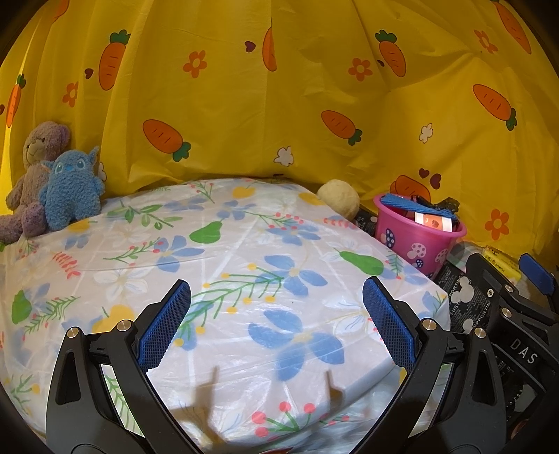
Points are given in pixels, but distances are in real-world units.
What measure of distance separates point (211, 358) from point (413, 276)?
13.59 inches

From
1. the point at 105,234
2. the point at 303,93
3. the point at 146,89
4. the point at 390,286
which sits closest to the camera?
the point at 390,286

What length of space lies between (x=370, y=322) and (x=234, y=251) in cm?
23.8

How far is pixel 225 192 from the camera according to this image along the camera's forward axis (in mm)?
563

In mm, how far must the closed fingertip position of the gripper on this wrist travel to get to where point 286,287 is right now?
166

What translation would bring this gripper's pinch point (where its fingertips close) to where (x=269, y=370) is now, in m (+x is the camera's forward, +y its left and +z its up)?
(0.042, 0.007, -0.111)

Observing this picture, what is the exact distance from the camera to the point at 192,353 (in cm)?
17.7

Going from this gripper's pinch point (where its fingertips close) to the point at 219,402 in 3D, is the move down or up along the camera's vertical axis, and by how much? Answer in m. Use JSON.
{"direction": "down", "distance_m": 0.126}

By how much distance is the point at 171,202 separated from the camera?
1.595 feet

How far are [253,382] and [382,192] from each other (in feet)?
2.378

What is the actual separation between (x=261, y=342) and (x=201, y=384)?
81mm

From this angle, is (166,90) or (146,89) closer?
(146,89)

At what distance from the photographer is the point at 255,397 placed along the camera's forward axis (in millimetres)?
144

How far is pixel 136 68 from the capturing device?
12.74 inches

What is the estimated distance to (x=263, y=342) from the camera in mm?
204

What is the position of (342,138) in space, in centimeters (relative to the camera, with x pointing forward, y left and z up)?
(68.1, -23.1, 29.7)

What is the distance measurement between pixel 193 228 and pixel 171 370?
0.290 m

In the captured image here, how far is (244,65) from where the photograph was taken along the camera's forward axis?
0.412 meters

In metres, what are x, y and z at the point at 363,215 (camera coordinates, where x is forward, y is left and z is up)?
(0.714, -0.310, 0.025)

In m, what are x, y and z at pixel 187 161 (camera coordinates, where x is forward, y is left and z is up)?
(0.565, 0.261, 0.179)

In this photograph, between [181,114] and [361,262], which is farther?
[181,114]

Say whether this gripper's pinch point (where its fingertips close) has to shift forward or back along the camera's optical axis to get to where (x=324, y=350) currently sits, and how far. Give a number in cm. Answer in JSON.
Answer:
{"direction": "forward", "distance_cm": 6.7}

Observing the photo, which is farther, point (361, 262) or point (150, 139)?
point (150, 139)

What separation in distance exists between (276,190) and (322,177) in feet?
0.671

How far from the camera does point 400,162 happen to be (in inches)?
24.31

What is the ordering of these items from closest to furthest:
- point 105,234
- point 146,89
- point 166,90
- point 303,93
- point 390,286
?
point 390,286 < point 105,234 < point 146,89 < point 166,90 < point 303,93

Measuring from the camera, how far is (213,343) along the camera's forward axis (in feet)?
0.637
